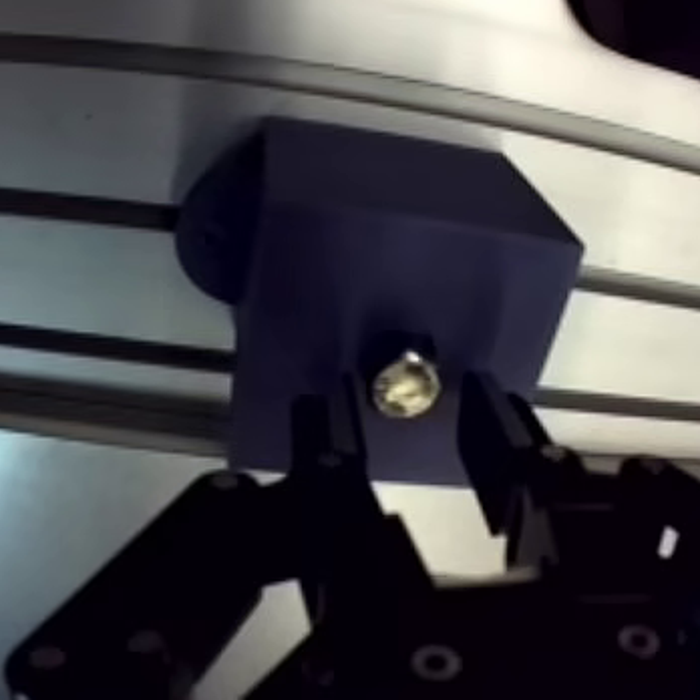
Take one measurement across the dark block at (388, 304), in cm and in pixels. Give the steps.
Physical size ≈ 7.5 cm
Edges: (243, 292), (558, 320)
Size in pixels = sqrt((558 - 243)^2 + (320 - 292)^2) = 316 px
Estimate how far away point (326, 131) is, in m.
0.21
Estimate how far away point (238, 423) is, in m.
0.19
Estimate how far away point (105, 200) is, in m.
0.24
